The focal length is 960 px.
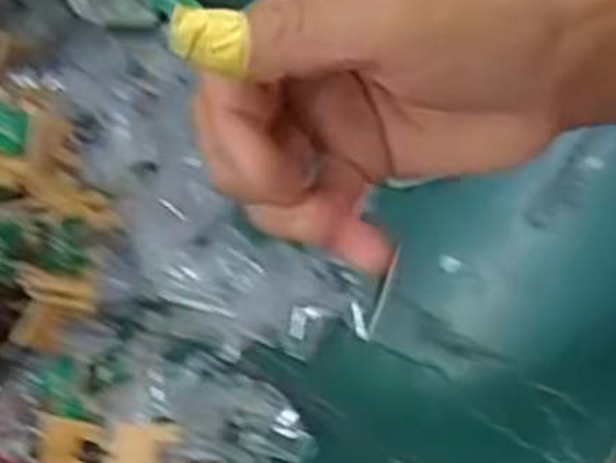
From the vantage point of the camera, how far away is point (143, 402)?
15.17 inches

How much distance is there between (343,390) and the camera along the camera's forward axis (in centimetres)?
41.9

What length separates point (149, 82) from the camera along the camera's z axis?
49.2 cm

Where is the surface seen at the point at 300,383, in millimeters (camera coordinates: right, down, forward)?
(-3, 67, 419)

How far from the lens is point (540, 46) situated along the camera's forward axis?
25.9 centimetres

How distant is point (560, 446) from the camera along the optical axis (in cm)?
40.4

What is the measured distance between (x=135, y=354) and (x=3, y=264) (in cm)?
6.8

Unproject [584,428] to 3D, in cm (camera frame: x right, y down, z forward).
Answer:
(11.7, 8.4, 40.7)

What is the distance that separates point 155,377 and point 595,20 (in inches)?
9.19

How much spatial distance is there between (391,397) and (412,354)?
2.3 cm

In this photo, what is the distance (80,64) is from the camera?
50.5 cm

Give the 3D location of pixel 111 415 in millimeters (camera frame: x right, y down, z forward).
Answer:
(-80, 75, 386)

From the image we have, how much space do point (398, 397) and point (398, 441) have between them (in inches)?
0.78

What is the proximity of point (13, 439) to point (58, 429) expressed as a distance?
0.03m

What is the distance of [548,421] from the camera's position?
16.18 inches

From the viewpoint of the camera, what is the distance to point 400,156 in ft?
0.98

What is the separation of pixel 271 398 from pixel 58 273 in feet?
0.34

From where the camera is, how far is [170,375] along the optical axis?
40.8cm
